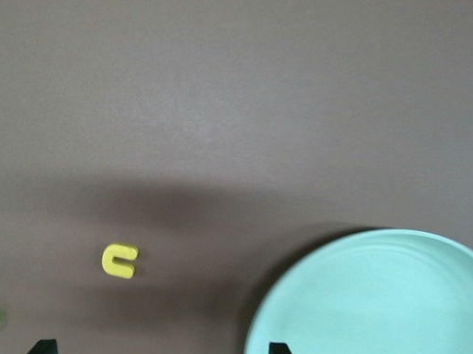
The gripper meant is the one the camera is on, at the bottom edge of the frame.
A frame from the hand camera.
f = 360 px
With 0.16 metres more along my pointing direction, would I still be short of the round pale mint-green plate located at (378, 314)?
nope
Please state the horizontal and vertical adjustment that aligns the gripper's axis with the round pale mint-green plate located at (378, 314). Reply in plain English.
Aligning the claw with the round pale mint-green plate located at (378, 314) in the tool frame takes 0.156 metres right and 0.025 metres down.
